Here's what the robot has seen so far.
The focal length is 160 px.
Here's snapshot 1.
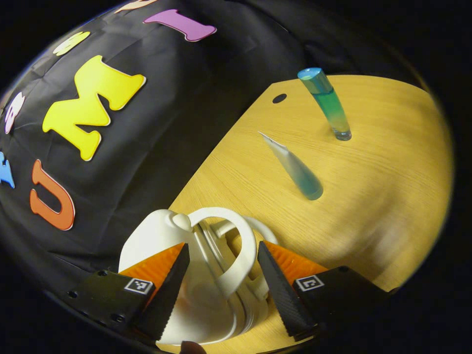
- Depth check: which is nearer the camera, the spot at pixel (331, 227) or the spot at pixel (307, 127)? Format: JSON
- {"value": "spot at pixel (331, 227)"}
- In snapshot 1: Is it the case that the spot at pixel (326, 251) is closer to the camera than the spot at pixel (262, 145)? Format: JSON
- {"value": true}
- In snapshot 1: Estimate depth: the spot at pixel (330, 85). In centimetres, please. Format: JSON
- {"value_cm": 13.3}
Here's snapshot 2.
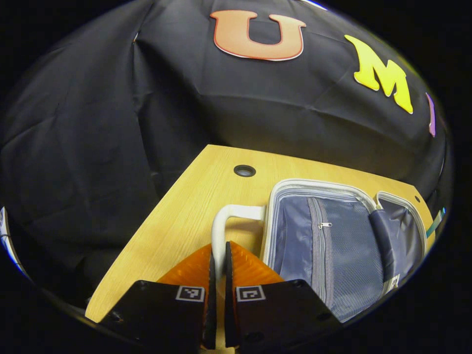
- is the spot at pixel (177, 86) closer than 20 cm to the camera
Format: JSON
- {"value": false}
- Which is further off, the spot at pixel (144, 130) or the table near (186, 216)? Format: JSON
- {"value": "spot at pixel (144, 130)"}
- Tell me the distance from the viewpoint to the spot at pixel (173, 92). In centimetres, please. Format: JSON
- {"value_cm": 37.1}
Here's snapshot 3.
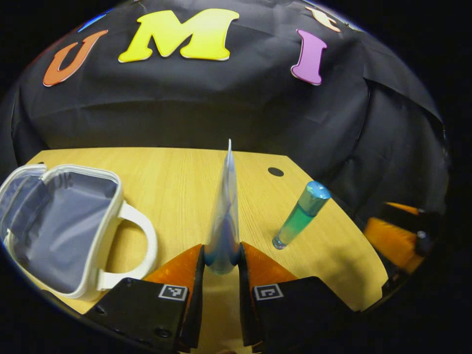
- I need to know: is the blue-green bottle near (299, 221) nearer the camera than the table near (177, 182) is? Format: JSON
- {"value": true}
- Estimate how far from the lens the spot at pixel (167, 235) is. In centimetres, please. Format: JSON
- {"value_cm": 21.1}
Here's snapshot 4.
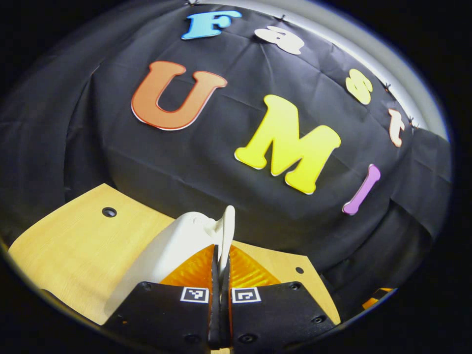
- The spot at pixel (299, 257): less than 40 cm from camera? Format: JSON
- {"value": false}
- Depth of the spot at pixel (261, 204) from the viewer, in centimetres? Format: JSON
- {"value_cm": 55.0}
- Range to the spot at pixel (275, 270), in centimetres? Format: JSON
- {"value_cm": 50.0}
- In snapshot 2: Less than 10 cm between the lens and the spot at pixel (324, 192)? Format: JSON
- {"value": false}
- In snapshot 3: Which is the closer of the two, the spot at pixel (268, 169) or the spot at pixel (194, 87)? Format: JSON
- {"value": "spot at pixel (194, 87)"}
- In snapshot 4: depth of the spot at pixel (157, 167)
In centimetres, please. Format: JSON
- {"value_cm": 47.7}
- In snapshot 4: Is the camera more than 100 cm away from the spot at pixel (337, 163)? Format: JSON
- {"value": false}
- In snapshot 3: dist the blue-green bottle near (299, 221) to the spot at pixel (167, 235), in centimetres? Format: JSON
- {"value_cm": 19.8}
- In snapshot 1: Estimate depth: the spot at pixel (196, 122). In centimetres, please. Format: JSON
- {"value_cm": 45.0}
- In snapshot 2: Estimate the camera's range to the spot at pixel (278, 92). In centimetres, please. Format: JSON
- {"value_cm": 34.9}
